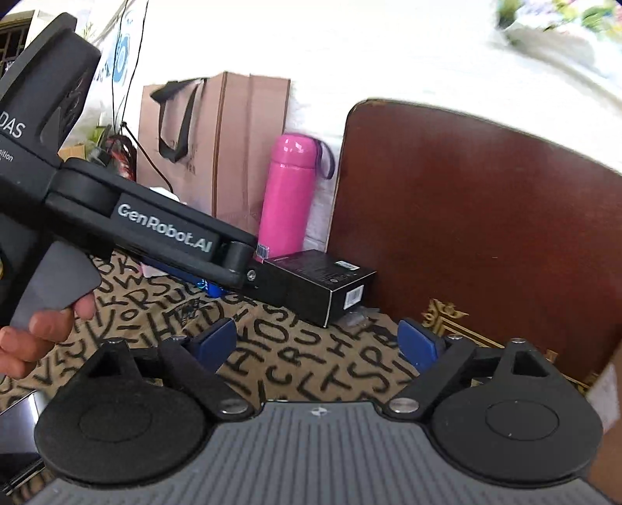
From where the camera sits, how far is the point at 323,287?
288mm

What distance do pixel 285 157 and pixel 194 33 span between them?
47.1 cm

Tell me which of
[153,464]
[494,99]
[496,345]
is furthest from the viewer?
[496,345]

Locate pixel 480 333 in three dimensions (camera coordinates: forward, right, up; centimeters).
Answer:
(28.5, 18.4, -9.4)

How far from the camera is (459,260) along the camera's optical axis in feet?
0.943

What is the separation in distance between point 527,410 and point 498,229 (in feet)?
0.835

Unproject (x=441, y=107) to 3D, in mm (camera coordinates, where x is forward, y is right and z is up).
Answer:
(265, 132, 155)

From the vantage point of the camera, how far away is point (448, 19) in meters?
0.226

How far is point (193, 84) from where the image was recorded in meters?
0.364

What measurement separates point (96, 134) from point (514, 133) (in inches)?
50.41

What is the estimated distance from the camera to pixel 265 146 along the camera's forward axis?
39.1 centimetres

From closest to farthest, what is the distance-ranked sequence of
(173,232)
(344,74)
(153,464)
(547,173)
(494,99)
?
(153,464)
(173,232)
(547,173)
(494,99)
(344,74)

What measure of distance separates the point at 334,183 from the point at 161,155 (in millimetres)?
311

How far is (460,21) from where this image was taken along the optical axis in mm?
220

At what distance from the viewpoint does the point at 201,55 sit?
0.480 metres

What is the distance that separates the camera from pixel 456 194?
0.898 feet

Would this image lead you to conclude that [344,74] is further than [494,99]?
Yes

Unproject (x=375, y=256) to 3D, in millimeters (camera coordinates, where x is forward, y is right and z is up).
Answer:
(353, 69, -6)

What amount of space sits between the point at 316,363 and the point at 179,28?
79.8 centimetres

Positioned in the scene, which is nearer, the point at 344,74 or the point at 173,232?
the point at 173,232

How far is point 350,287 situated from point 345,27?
1.105 feet

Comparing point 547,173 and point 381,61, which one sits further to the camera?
point 381,61

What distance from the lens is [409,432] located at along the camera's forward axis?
4.8cm
